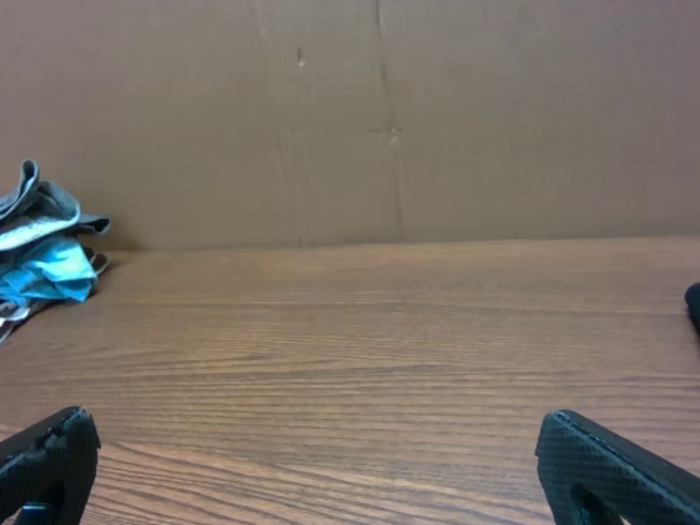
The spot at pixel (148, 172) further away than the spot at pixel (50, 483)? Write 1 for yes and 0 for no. 1
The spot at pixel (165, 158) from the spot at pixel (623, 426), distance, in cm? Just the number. 62.1
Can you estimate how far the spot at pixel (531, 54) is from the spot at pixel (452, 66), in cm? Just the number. 8.4
